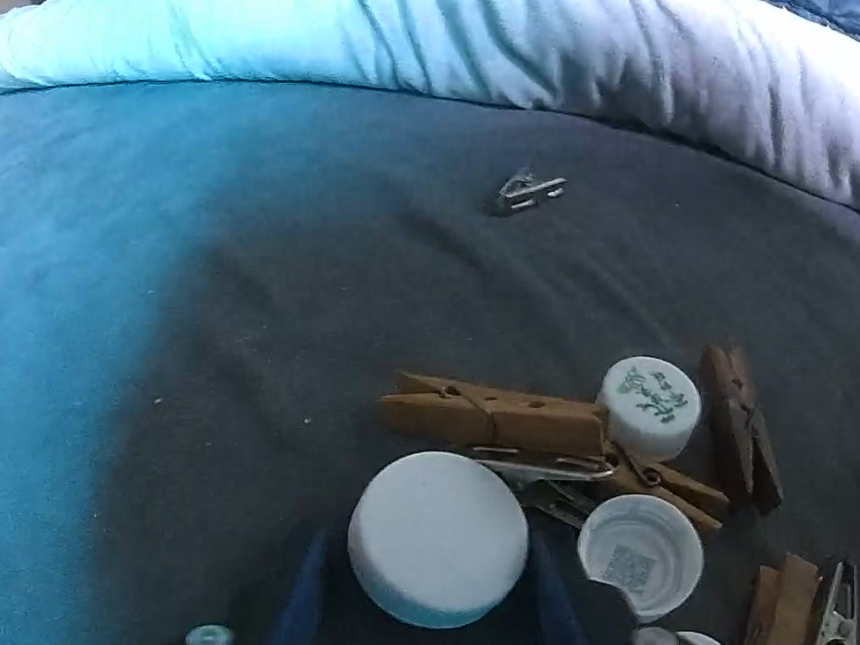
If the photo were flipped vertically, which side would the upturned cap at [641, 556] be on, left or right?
Right.
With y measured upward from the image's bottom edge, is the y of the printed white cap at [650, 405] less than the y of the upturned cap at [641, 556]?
No.
